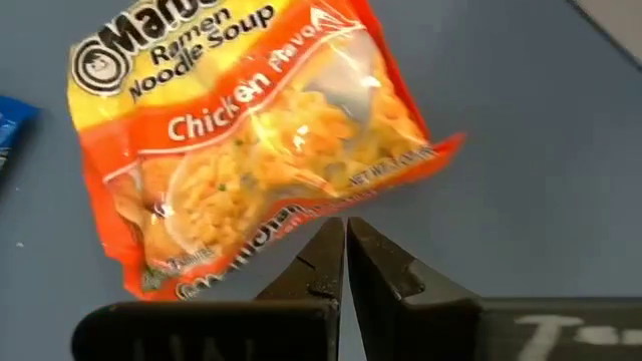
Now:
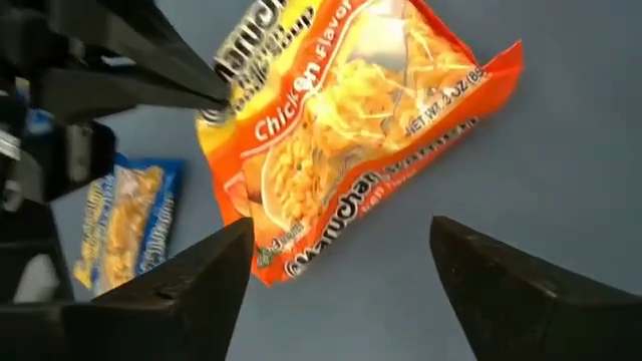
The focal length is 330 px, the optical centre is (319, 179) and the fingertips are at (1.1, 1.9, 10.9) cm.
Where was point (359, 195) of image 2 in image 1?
[278, 223]
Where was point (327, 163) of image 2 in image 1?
[260, 195]
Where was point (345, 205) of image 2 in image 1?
[261, 232]
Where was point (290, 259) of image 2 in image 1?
[186, 282]
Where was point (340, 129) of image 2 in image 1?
[284, 163]
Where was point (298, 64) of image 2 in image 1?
[243, 68]
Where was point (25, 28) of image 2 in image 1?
out of view
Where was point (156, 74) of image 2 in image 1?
out of view
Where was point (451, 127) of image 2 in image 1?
[389, 186]
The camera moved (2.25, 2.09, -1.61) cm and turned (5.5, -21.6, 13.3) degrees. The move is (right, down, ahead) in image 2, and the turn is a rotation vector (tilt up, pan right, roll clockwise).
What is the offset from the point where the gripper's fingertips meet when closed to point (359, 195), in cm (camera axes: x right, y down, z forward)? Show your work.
Match in image 1: (278, 223)
Lens distortion: small
With the camera's turn undone = (278, 223) rotated by (-5.5, 21.6, -13.3) degrees = (420, 251)
Parallax in x = 420 - 359 = 61 px
Pixels from centre = 420 - 319 = 101 px
Depth = (focal length * move right - pixels from centre * move ahead) / parallax = (330 * 2.25 - 101 * (-1.61)) / 61 = (742.5 - (-162.61)) / 61 = 905.11 / 61 = 14.8 cm
Right of the camera = (x - centre x) * depth / focal length = (359 - 319) * 14.8 / 330 = 1.8 cm
Down from the camera = (y - centre y) * depth / focal length = (195 - 179) * 14.8 / 330 = 0.7 cm
Offset = (right, down, depth) - fingertips = (1.8, 0.7, 14.8) - (1.1, 1.9, 10.9) = (0.7, -1.2, 3.9) cm
If I closed now, would that point be between the fingertips? no
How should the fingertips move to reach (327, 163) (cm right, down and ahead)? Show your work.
Match in image 1: (260, 195)
Lens distortion: small
With the camera's turn undone = (260, 195) rotated by (-5.5, 21.6, -13.3) degrees = (394, 226)
Parallax in x = 394 - 327 = 67 px
Pixels from centre = 394 - 319 = 75 px
Depth = (focal length * move right - pixels from centre * move ahead) / parallax = (330 * 2.25 - 75 * (-1.61)) / 67 = (742.5 - (-120.75)) / 67 = 863.25 / 67 = 12.9 cm
Right of the camera = (x - centre x) * depth / focal length = (327 - 319) * 12.9 / 330 = 0.3 cm
Down from the camera = (y - centre y) * depth / focal length = (163 - 179) * 12.9 / 330 = -0.6 cm
Offset = (right, down, depth) - fingertips = (0.3, -0.6, 12.9) - (1.1, 1.9, 10.9) = (-0.8, -2.5, 2.0) cm
If I closed now, would that point be between the fingertips? no
